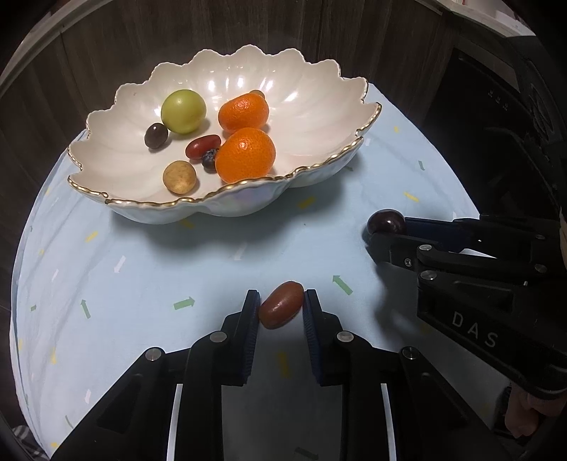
Suppose a fan blew on the green fruit at column 183, row 110 from the side that faces the centre of the picture. Which way would it get pushed, right or left?
[1] left
[2] right

1

To push the tan round fruit at column 179, row 177 closer to the dark fruit at column 386, row 221, which way in the camera image should the gripper shove it, right or left?
[1] right
[2] left

1

Once the picture is given a quarter turn to the left, is the green fruit at column 183, row 110 positioned higher or lower than the dark fruit at column 386, row 221?
[1] higher
[2] lower

2

At a constant speed, which of the red-brown oval fruit at column 281, row 311 or the green fruit at column 183, row 110 would the camera reach sooner if heading straight for it?
[1] the green fruit
[2] the red-brown oval fruit

2

If someone meant to list the red-brown oval fruit at column 281, row 311 and the dark grape at column 155, row 135 from right to left but mistakenly went left to right, which would they name first, the dark grape at column 155, row 135 or the red-brown oval fruit at column 281, row 311?
[1] the dark grape
[2] the red-brown oval fruit

1

To guard the dark grape at column 155, row 135 against a sideways collision with the red-brown oval fruit at column 281, row 311, on which side of the dark grape at column 155, row 135 should a bumper go, left or right?
[1] right
[2] left

1

